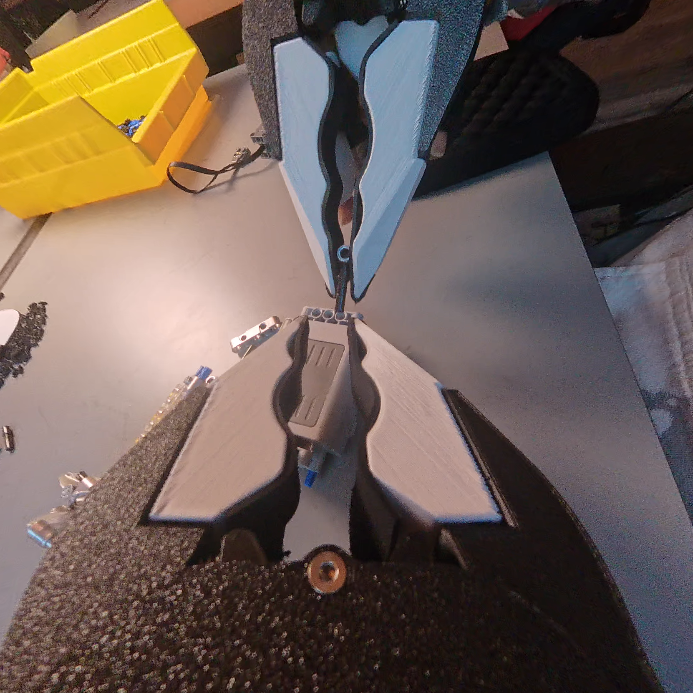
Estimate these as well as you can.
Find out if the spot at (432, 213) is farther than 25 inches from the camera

Nope

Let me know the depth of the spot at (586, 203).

33.5 centimetres or so.

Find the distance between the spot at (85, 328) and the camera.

30.4 centimetres, roughly.

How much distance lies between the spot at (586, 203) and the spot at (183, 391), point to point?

38.7 centimetres

